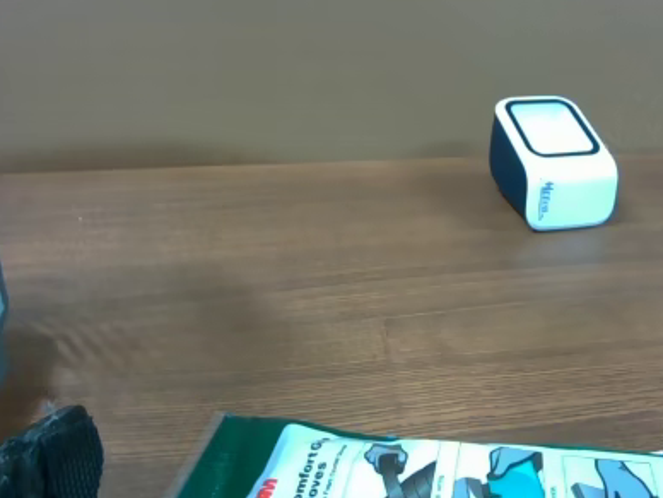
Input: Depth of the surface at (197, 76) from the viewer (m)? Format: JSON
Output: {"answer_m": 0.58}
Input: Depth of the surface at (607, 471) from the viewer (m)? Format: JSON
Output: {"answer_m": 0.24}
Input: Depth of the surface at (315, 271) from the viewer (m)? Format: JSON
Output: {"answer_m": 0.44}
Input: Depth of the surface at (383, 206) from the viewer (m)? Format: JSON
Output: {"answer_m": 0.53}
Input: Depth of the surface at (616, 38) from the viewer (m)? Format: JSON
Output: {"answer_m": 0.57}
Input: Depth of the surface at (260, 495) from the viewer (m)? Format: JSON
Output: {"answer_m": 0.27}
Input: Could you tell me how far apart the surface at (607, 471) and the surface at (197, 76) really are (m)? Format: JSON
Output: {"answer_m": 0.51}
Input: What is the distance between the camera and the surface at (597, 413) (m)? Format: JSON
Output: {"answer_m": 0.31}
